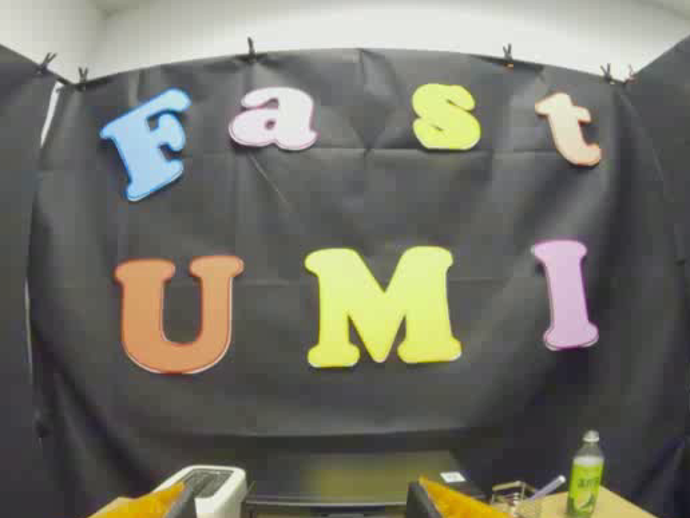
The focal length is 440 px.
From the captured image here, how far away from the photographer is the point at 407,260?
103.4 cm

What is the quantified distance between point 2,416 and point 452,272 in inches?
45.01

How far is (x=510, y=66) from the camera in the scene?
4.195ft

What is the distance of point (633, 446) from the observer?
2.794 feet

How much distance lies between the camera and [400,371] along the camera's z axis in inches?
35.70

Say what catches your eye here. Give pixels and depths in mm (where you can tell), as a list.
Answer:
- small wire basket [514, 499]
- green bottle [585, 478]: 585 mm
- white pop-up toaster [211, 517]: 464 mm

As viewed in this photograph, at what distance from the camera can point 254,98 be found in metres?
1.168

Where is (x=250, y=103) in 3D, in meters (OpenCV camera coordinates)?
(-0.254, -0.516, 1.163)

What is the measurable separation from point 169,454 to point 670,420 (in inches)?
50.74

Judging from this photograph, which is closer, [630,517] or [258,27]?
[630,517]

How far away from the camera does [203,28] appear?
136.3 cm

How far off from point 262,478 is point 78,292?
2.334ft

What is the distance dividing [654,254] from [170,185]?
133.7 centimetres

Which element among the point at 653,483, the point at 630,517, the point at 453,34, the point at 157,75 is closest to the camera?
the point at 630,517

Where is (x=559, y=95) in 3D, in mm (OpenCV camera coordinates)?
(699, -638, 1223)

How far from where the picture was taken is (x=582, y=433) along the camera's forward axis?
0.867 metres

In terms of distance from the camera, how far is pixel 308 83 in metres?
1.198

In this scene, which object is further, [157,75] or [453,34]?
[453,34]
